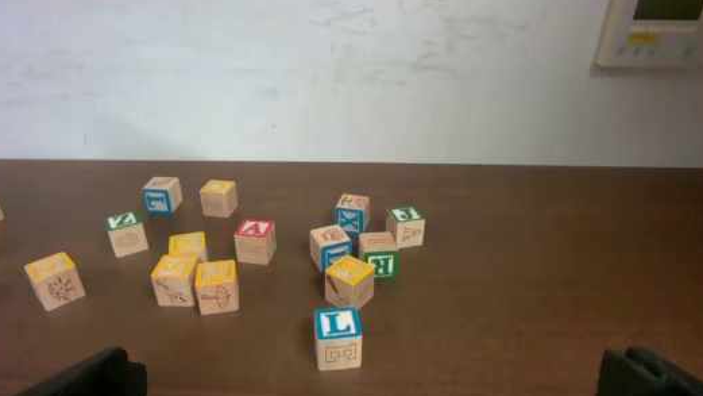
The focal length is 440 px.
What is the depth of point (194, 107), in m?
0.594
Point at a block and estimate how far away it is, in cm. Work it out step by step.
Pixel: (339, 323)
Endpoints: (337, 309), (341, 368)
Apparent span = sqrt((341 - 337)^2 + (368 - 309)^2) = 59 px
True span: about 4.1 cm
Distance from the camera = focal length * true span / apparent span = 440 * 4.1 / 59 = 30.6 cm
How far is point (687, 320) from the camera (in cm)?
35.7
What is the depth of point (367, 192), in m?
0.552
